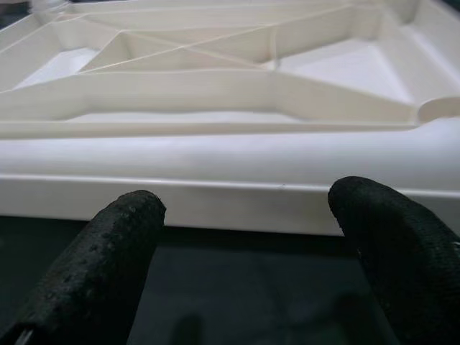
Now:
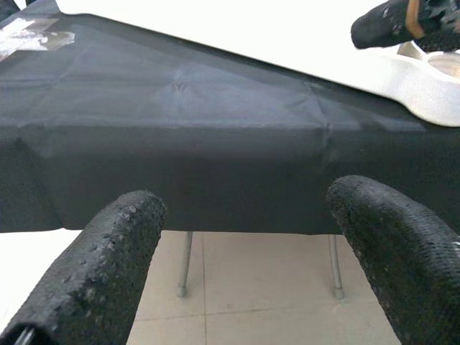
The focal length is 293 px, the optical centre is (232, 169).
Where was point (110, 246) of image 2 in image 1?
on the gripper
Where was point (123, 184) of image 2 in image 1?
out of view
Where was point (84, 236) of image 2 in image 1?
on the gripper
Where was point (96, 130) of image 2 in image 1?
out of view
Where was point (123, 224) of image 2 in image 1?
on the gripper
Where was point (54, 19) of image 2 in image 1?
out of view
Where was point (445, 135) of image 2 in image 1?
out of view
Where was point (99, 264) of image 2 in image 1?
on the gripper
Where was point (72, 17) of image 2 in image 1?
out of view
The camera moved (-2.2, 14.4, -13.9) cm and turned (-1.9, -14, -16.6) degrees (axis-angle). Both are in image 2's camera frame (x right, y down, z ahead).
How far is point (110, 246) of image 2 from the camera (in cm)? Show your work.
In image 1: it moves with the camera, so can't triangulate
Estimated depth ≈ 6.6 cm
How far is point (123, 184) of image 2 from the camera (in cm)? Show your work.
In image 1: out of view, so can't triangulate
Estimated depth ≈ 27.0 cm
